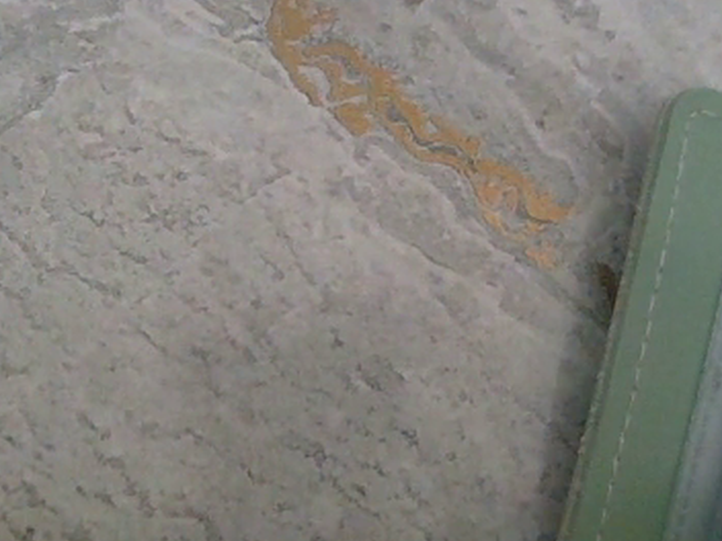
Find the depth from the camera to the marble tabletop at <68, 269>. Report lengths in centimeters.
About 10.5 centimeters
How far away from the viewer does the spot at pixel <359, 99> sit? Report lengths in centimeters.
About 11.1 centimeters
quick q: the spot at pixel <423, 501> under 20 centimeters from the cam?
Yes
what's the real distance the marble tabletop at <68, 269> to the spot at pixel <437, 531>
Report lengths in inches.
About 2.3 inches
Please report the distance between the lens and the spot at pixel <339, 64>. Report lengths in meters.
About 0.112 meters
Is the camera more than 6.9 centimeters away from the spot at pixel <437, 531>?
Yes
